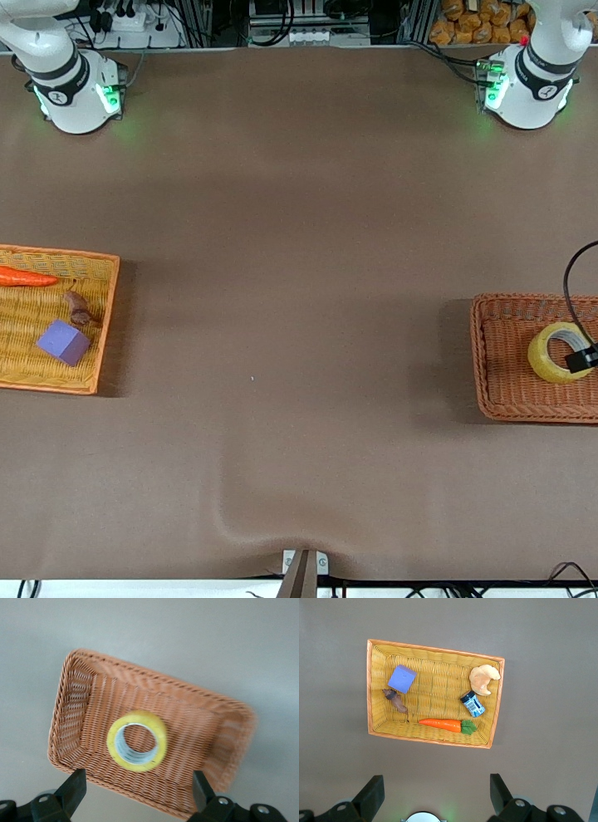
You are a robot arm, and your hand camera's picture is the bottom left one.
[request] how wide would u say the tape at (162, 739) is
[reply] 4 inches
